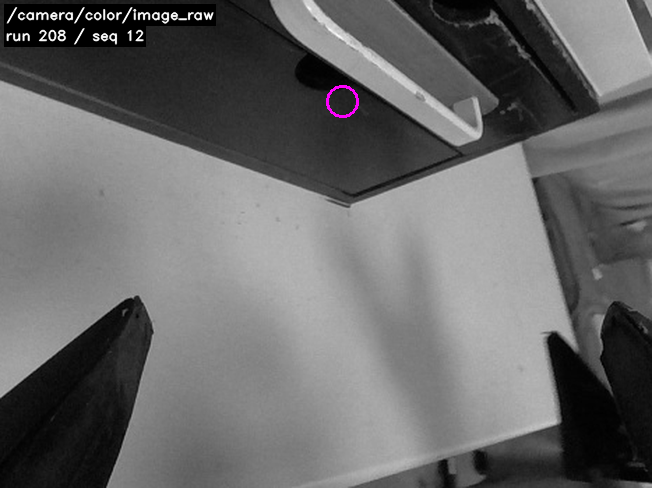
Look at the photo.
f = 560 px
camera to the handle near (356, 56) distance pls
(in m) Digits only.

0.221

